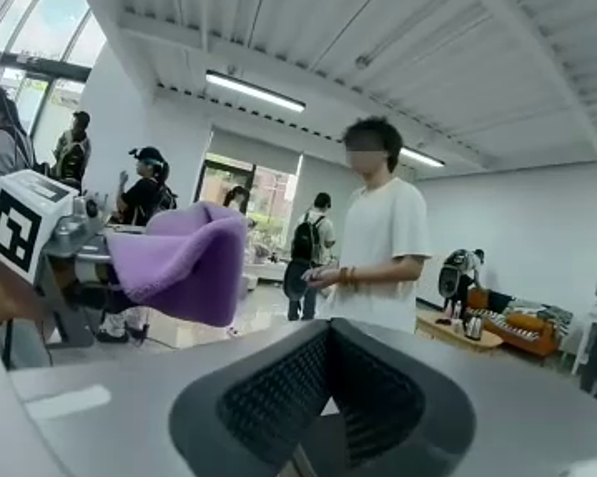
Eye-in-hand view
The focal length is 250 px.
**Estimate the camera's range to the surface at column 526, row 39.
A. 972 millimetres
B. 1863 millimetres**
A

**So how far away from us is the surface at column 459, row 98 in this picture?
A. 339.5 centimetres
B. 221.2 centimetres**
B

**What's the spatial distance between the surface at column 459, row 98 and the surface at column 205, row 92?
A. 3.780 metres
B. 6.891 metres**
A

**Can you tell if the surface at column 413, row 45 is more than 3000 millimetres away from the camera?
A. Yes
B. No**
B

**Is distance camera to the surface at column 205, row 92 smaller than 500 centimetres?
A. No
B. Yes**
B

